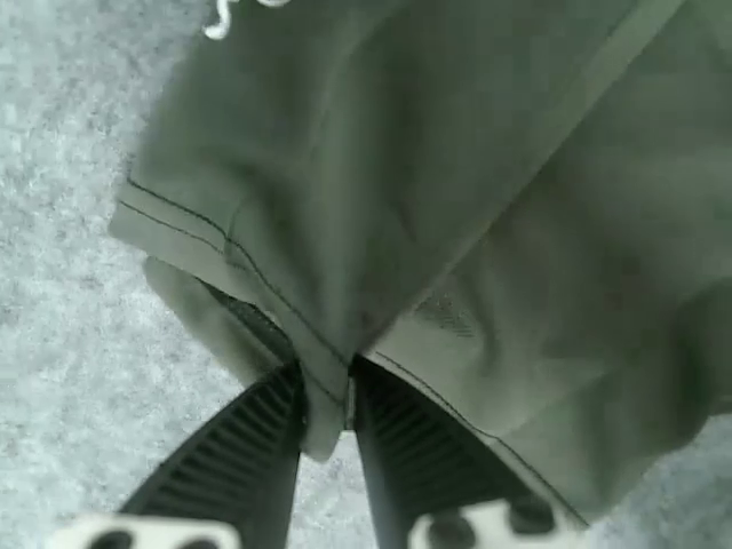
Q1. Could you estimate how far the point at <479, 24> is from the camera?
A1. 5.2 in.

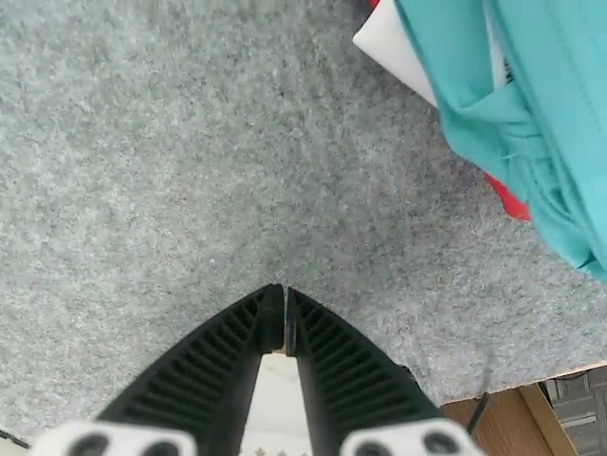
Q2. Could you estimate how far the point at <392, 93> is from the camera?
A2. 7.0 in.

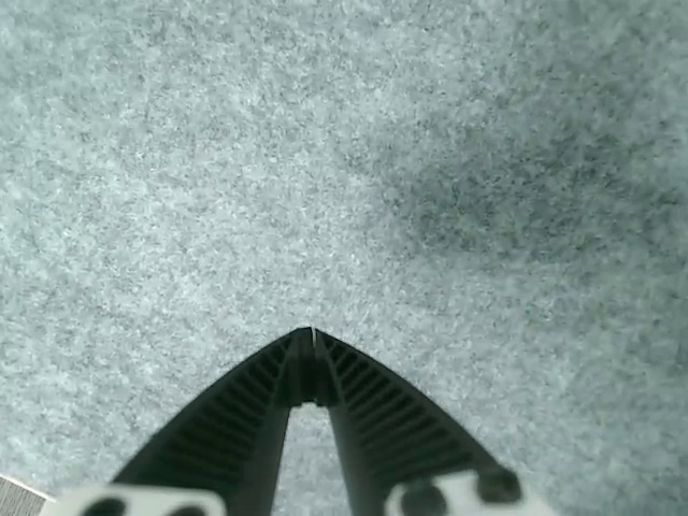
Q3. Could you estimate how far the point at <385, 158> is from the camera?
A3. 6.8 in.

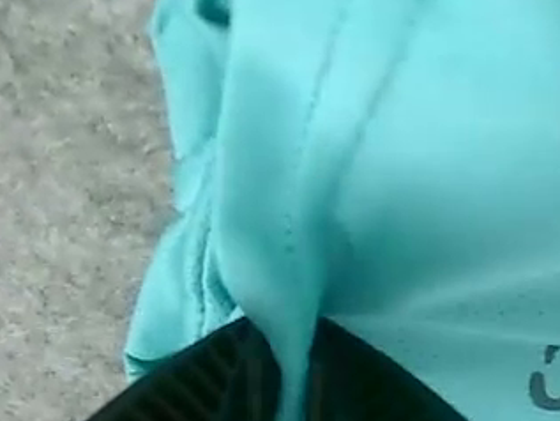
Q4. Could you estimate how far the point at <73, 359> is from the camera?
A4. 6.1 in.

